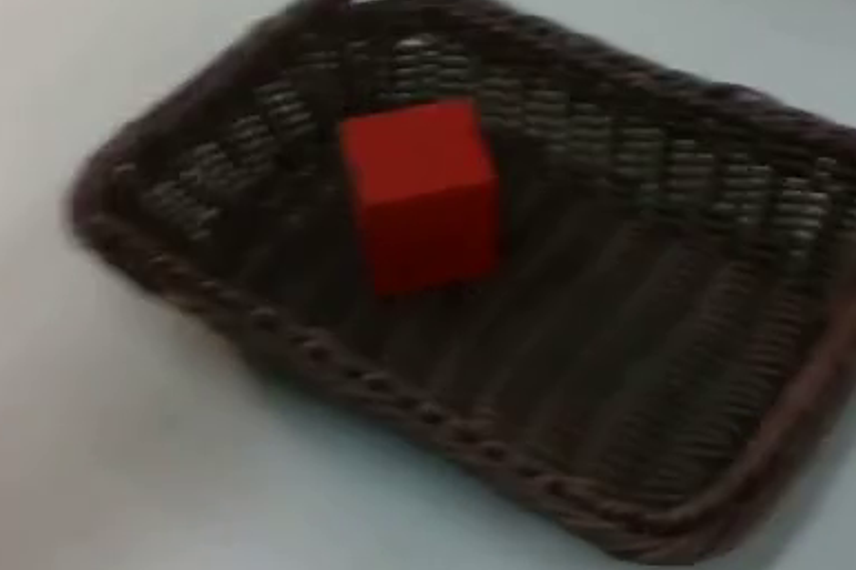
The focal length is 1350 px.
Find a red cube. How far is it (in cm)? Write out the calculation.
Position in the image: (420, 160)
Opposite edges: (409, 109), (442, 283)
Size in pixels = √((442 − 409)² + (283 − 109)²) = 177 px
True size ≈ 6.8 cm
Distance = focal length × true size / size in pixels = 1350 × 6.8 / 177 = 51.9 cm
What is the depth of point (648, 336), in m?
0.502
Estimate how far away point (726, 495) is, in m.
0.392
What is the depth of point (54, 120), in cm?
63.1
